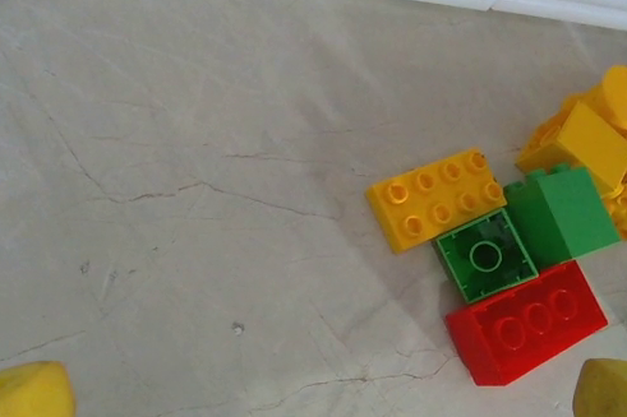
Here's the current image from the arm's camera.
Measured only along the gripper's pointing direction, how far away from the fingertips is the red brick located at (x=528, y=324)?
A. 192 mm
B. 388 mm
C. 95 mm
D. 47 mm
C
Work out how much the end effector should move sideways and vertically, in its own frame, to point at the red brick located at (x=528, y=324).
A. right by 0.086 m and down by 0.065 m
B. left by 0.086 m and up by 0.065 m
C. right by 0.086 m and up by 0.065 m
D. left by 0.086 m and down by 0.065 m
A
